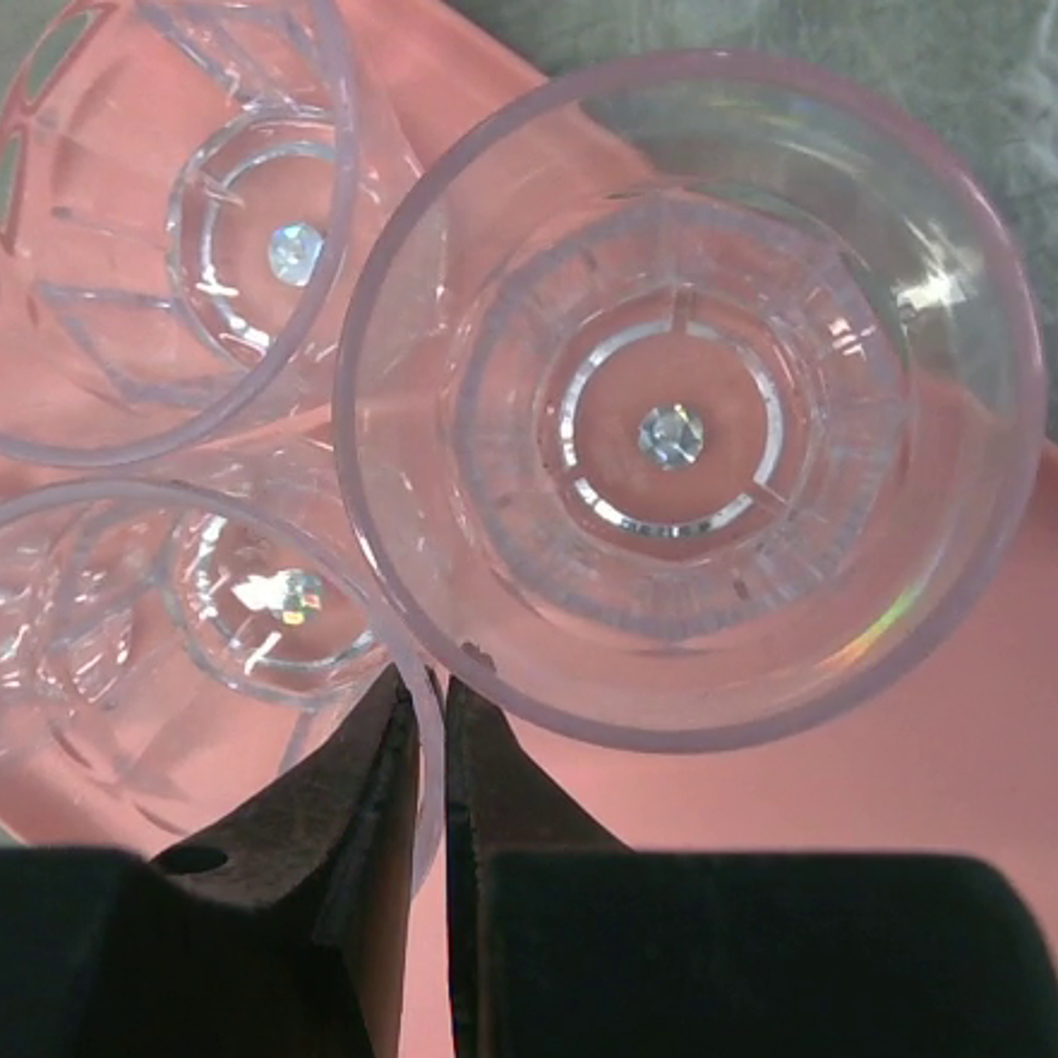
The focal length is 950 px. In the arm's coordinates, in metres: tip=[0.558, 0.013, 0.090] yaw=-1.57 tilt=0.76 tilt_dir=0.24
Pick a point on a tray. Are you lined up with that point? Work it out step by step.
Tray: at (1049, 723)
Where the gripper would land if lowered straight down: (512, 612)
Offset right in the picture ≈ 0.113 m
Offset up in the picture ≈ -0.019 m
Picture right, in the arm's axes = (cos(yaw), sin(yaw)) = (cos(-1.57), sin(-1.57)) = (0.001, -1.000)
Picture up, in the arm's axes = (-sin(yaw), cos(yaw)) = (1.000, 0.001)
Move = offset right · picture right + offset up · picture up = 0.113 · (0.001, -1.000) + (-0.019) · (1.000, 0.001) = (-0.019, -0.113) m
New position = tip + move = (0.558, 0.013) + (-0.019, -0.113) = (0.539, -0.100) m
Distance to move = √((-0.019)² + (-0.113)²) = 0.115 m
Lined up (within 0.02 m)? 0.115 ≥ 0.02, so no
